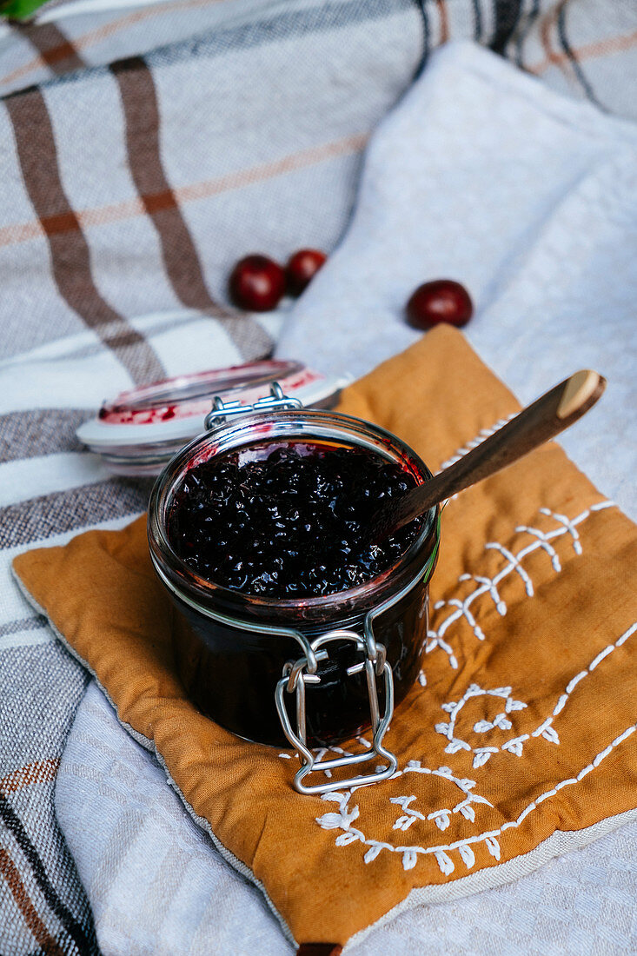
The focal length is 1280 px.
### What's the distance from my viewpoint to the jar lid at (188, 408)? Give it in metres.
about 0.489 metres

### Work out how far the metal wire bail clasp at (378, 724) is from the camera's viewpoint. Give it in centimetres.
about 37.8 centimetres

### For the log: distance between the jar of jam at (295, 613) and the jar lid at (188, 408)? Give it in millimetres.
about 149 millimetres

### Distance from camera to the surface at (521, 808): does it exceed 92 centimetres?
no

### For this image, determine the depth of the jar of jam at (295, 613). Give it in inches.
about 14.3 inches

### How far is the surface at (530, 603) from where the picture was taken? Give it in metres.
about 0.446 metres

